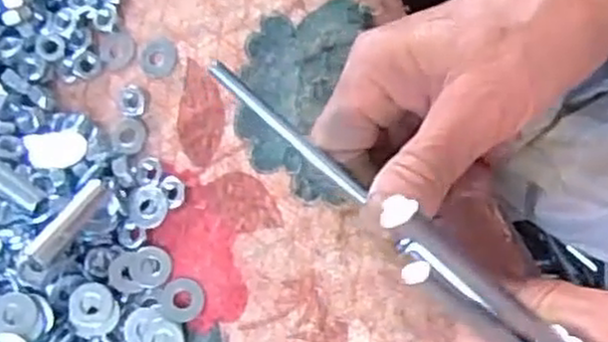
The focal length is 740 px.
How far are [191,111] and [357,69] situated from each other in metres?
0.111

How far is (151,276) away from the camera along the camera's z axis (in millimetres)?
331

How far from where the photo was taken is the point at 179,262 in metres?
0.334

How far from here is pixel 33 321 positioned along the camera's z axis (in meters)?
0.314

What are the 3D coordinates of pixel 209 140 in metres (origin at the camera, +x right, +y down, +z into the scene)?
(-0.044, -0.014, 0.345)

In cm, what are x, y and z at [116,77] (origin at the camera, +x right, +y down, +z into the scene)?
(-9.0, -4.5, 36.2)

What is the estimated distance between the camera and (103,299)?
326 millimetres

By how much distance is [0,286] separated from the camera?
317 mm

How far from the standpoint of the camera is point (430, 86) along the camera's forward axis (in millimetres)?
262

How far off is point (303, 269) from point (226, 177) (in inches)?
2.21

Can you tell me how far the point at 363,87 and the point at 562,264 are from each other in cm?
35.7

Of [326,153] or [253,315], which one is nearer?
[326,153]

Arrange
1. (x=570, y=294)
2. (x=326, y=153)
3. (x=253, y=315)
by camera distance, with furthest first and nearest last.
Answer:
(x=253, y=315) → (x=326, y=153) → (x=570, y=294)

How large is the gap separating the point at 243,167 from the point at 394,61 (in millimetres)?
105

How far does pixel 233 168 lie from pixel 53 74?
10.4 centimetres

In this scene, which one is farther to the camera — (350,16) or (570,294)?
(350,16)

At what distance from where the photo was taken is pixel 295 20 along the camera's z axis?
0.343 metres

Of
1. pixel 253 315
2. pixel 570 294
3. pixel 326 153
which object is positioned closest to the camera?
pixel 570 294

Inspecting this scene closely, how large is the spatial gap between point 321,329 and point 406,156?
0.095 metres

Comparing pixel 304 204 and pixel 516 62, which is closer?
pixel 516 62

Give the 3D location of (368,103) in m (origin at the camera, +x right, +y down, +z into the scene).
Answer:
(0.023, -0.024, 0.266)

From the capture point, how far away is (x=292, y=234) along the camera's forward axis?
32.4 centimetres

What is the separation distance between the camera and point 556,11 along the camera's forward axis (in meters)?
0.239
